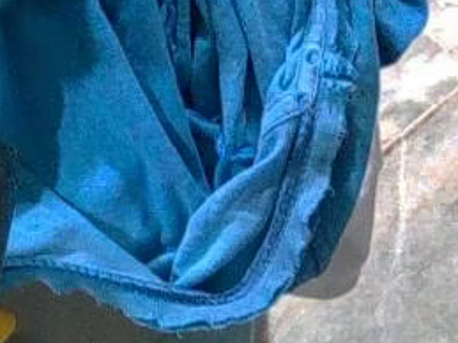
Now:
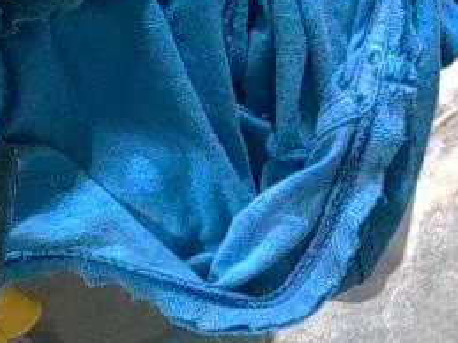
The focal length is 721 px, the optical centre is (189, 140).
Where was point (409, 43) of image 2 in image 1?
[345, 40]
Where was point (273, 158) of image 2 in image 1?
[223, 158]
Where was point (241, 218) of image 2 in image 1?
[196, 218]
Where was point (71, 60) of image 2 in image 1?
[24, 77]
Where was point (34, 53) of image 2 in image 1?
out of view
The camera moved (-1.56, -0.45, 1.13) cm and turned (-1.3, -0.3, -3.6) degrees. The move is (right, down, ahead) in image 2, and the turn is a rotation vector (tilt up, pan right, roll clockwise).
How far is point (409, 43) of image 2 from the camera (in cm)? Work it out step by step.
Same point in image 1: (345, 40)
Lens distortion: small
Corrected for the turn = (345, 40) rotated by (1.3, 0.3, 3.6) degrees = (356, 33)
Parallax in x = 356 - 409 = -53 px
Pixels from centre = 356 - 189 = 167 px
Depth = (focal length · move right - pixels from centre · move ahead) / parallax = (721 · (-1.56) - 167 · 1.13) / (-53) = (-1124.76 - 188.71) / (-53) = -1313.47 / (-53) = 24.8 cm
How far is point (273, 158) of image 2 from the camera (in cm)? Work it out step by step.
Same point in image 1: (223, 158)
Lens distortion: small
Corrected for the turn = (223, 158) rotated by (1.3, 0.3, 3.6) degrees = (226, 144)
Parallax in x = 226 - 273 = -47 px
Pixels from centre = 226 - 189 = 37 px
Depth = (focal length · move right - pixels from centre · move ahead) / parallax = (721 · (-1.56) - 37 · 1.13) / (-47) = (-1124.76 - 41.81) / (-47) = -1166.57 / (-47) = 24.8 cm
